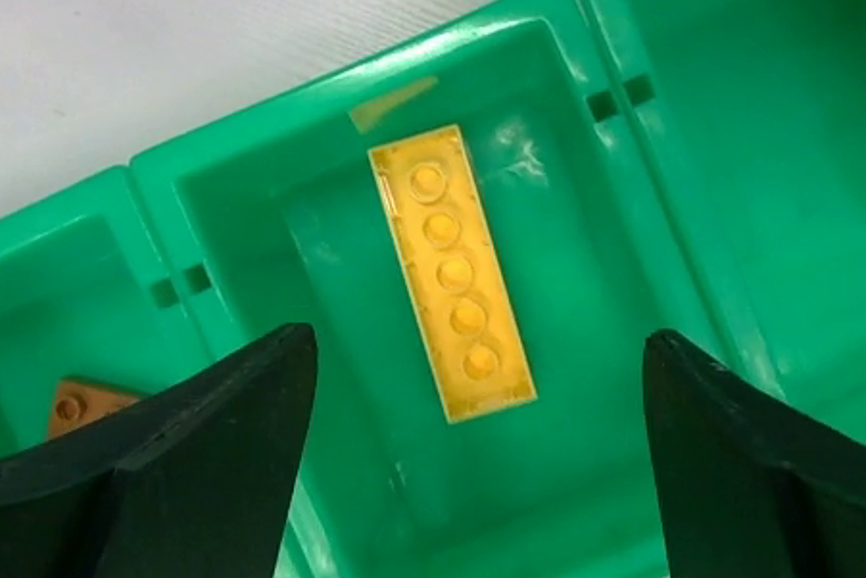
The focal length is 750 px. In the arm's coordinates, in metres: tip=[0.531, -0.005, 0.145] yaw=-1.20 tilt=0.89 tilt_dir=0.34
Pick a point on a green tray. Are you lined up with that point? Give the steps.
Green tray: at (601, 16)
Going straight down, the gripper lands at: (471, 309)
Offset right in the picture ≈ 0.031 m
Offset up in the picture ≈ 0.076 m
Picture right, in the arm's axes = (cos(yaw), sin(yaw)) = (cos(-1.20), sin(-1.20)) = (0.362, -0.932)
Picture up, in the arm's axes = (-sin(yaw), cos(yaw)) = (0.932, 0.362)
Move = offset right × picture right + offset up × picture up = 0.031 × (0.362, -0.932) + 0.076 × (0.932, 0.362) = (0.082, -0.001) m
New position = tip + move = (0.531, -0.005) + (0.082, -0.001) = (0.613, -0.006) m
Distance to move = √(0.082² + (-0.001)²) = 0.082 m
Lined up (within 0.02 m)? 0.082 ≥ 0.02, so no
